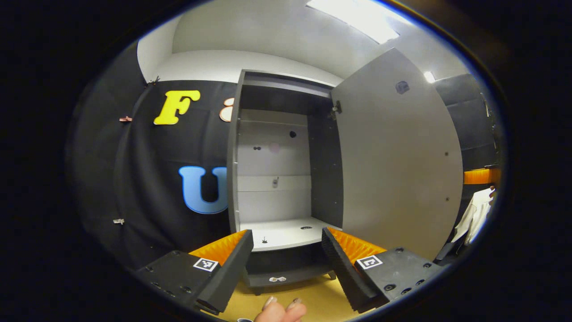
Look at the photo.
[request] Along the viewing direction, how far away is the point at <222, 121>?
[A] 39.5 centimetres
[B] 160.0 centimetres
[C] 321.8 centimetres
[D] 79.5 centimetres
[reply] D
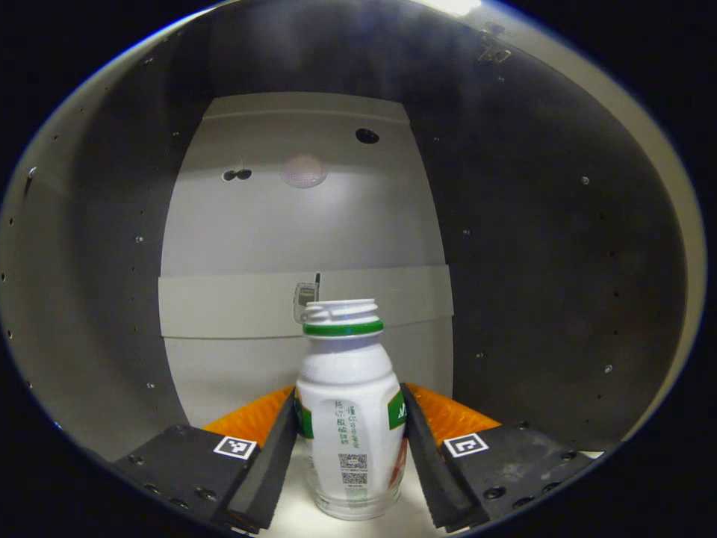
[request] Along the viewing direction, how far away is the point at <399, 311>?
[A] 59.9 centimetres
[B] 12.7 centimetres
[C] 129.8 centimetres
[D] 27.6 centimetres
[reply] D
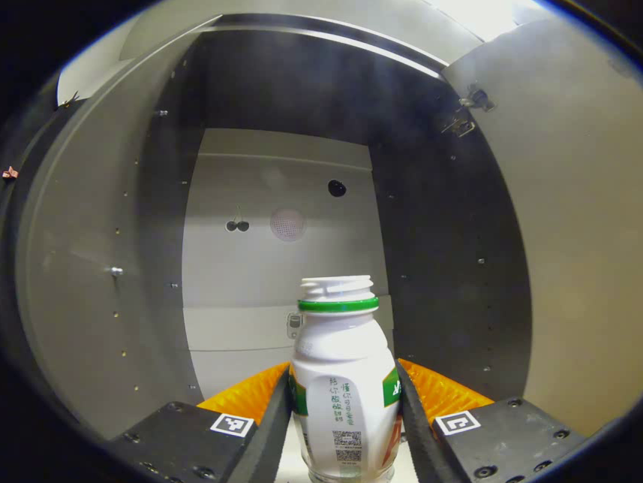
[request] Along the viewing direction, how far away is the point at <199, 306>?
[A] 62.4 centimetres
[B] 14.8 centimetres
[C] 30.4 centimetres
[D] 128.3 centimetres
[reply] C
